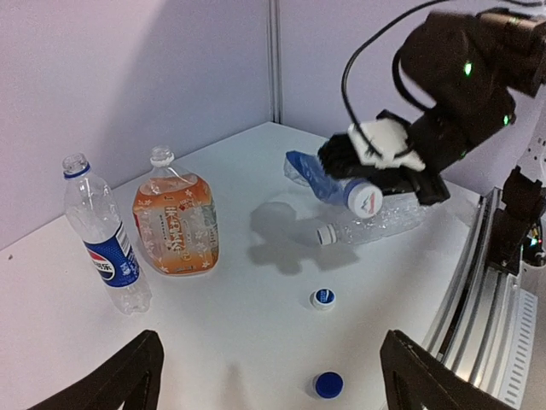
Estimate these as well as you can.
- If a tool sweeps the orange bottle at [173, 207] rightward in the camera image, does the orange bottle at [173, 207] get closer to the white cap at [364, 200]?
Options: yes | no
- yes
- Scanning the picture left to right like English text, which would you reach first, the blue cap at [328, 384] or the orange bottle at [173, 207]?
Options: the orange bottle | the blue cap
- the orange bottle
